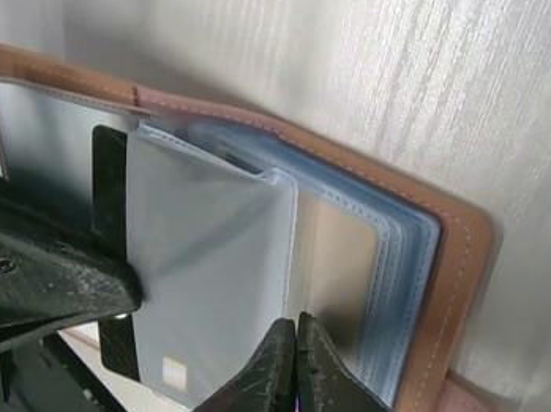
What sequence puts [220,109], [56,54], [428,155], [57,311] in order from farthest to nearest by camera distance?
[56,54] > [57,311] > [220,109] > [428,155]

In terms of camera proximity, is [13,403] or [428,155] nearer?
[428,155]

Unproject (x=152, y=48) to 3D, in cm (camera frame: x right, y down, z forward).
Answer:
(-3.5, -4.6, 18.5)

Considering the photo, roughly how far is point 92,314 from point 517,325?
120mm

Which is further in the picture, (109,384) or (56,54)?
(109,384)

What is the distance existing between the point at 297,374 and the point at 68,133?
10.5 cm

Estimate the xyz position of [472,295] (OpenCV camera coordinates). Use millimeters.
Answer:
(41, 19, 126)

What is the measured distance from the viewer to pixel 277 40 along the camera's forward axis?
14.9 centimetres

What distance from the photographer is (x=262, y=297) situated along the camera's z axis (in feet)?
0.526

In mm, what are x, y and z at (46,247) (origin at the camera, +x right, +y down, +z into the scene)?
(-63, 12, 175)

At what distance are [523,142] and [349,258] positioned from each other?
0.047 m

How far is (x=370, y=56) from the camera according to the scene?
0.131 meters

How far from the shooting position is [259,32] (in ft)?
0.500

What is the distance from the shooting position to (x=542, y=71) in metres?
0.106

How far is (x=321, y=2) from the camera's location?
137 millimetres

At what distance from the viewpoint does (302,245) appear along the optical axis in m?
0.147

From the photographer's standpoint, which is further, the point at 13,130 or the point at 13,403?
the point at 13,403

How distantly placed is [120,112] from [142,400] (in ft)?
0.467

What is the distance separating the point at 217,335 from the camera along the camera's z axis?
6.93 inches

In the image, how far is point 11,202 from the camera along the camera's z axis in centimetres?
18.4

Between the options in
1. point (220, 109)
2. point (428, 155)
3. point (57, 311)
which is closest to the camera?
point (428, 155)

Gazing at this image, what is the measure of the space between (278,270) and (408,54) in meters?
0.061
